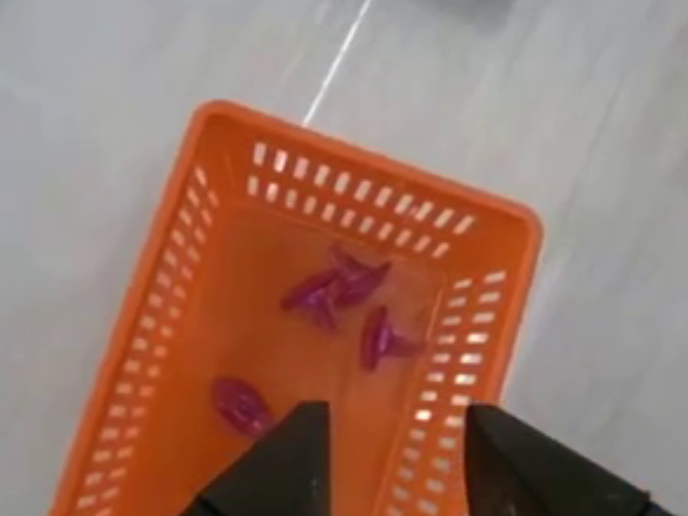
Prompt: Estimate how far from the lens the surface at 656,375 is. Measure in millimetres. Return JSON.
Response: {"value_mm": 296}

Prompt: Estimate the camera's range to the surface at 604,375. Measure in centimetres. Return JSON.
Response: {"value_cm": 29.3}

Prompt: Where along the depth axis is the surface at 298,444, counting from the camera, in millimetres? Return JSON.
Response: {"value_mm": 89}

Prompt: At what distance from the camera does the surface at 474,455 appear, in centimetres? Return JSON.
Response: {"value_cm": 9.7}

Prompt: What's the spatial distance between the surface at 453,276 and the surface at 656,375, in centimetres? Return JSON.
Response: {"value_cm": 9.1}

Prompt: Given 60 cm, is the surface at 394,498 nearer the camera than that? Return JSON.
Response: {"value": true}

